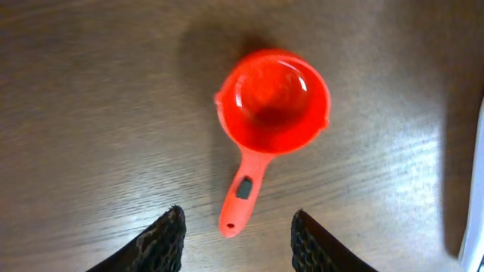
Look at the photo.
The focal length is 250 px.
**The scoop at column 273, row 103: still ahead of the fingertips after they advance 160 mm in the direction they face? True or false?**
false

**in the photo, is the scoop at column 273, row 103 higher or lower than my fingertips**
higher

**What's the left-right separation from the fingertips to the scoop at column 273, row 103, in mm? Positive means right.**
20

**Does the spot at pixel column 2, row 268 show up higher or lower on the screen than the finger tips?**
lower

